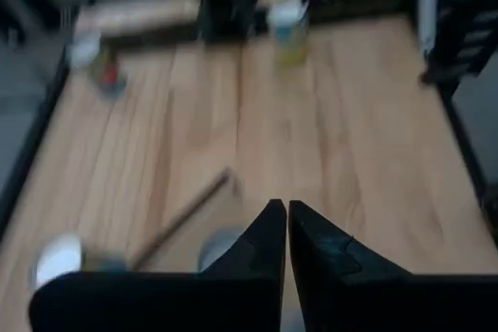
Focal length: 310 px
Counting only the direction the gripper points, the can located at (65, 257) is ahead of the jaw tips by 0.202 meters.
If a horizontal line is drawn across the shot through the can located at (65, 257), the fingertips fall above it.
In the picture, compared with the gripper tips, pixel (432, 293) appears lower.
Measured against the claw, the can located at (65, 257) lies left.
